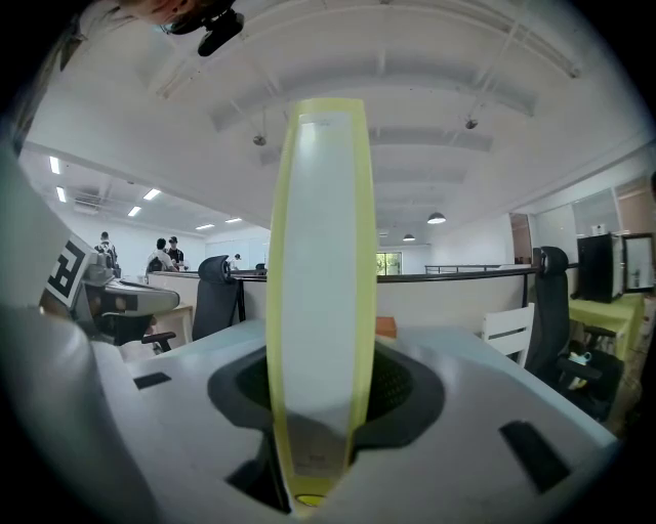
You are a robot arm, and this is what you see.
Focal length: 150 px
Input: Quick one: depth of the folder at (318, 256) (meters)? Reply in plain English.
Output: As far as I can tell, the folder at (318, 256) is 0.06 m from the camera.
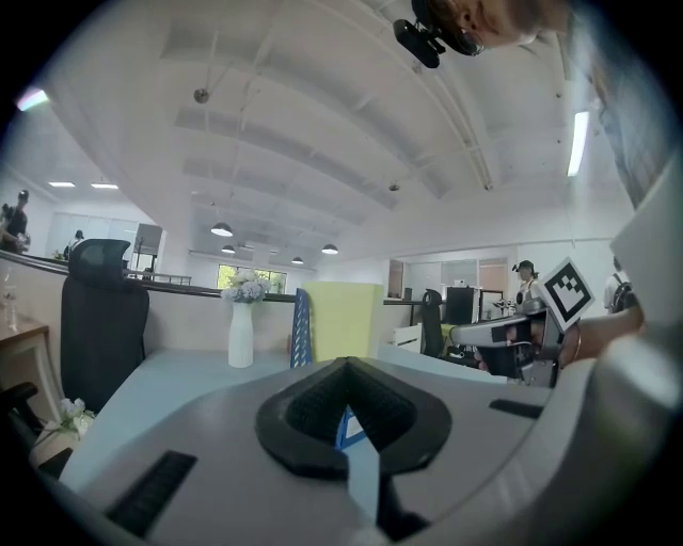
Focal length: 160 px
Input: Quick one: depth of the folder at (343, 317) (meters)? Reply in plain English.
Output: As far as I can tell, the folder at (343, 317) is 0.31 m from the camera.
